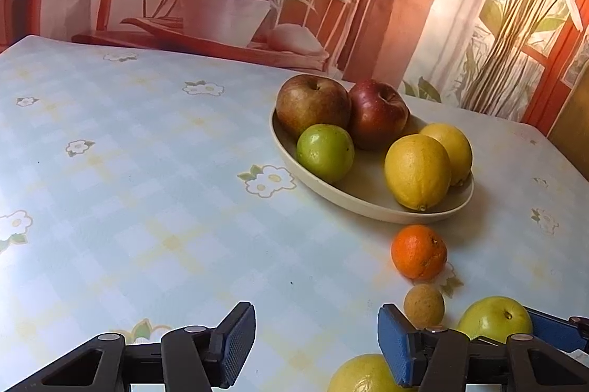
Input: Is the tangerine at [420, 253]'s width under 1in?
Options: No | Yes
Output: No
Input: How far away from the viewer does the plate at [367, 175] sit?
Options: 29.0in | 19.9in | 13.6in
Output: 13.6in
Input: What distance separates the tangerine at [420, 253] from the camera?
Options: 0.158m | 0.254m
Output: 0.254m
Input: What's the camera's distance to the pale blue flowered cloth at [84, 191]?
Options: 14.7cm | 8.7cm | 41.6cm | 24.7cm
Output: 24.7cm
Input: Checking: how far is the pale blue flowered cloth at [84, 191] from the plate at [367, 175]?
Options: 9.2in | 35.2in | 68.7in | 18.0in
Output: 9.2in
